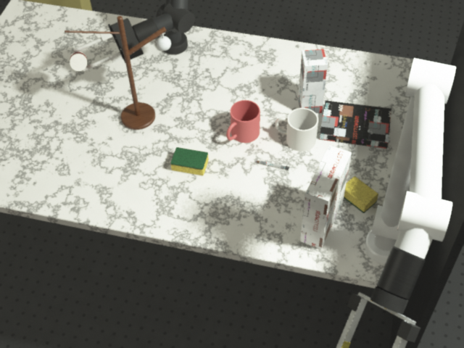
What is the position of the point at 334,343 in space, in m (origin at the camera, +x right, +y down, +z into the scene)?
(0.370, 0.611, 2.554)

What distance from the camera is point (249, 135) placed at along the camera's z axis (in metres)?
2.035

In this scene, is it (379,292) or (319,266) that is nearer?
(379,292)

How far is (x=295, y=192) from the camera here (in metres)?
1.949

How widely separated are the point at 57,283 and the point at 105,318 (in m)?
0.252

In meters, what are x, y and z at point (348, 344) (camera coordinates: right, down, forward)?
(0.215, 0.314, 1.306)

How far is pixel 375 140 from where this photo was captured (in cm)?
202.1

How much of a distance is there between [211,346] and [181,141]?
0.871 metres

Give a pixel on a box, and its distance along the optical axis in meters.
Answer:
[312,80], 2.010 meters

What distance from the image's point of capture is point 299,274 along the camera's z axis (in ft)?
8.951

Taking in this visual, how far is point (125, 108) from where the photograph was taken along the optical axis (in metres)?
2.136

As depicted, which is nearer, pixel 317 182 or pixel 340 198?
pixel 317 182

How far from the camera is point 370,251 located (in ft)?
5.897

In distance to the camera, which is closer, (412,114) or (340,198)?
(412,114)

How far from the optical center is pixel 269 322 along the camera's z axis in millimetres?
2608

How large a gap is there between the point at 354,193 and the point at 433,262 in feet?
0.893

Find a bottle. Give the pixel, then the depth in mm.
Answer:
(78, 61), 1994 mm

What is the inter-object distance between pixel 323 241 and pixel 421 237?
0.604 m

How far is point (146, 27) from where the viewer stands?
6.654 feet
